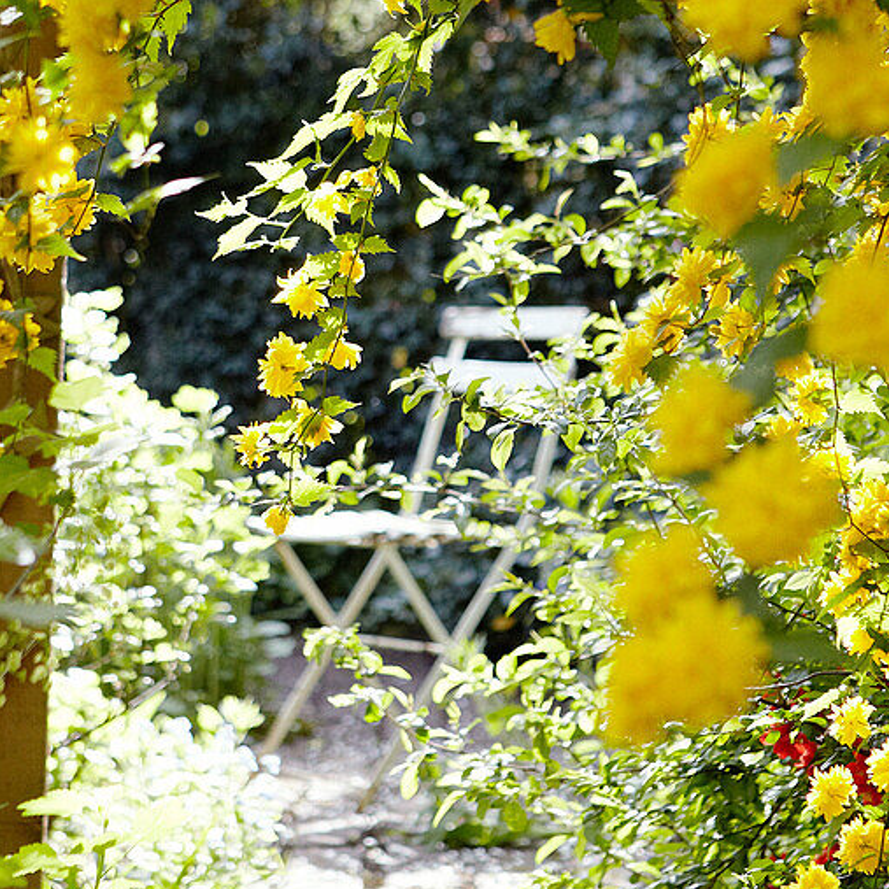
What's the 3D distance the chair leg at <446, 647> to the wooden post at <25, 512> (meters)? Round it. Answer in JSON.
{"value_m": 1.1}

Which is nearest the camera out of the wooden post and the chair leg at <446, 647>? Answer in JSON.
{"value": "wooden post"}

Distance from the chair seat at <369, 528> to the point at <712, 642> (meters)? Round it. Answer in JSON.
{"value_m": 2.3}

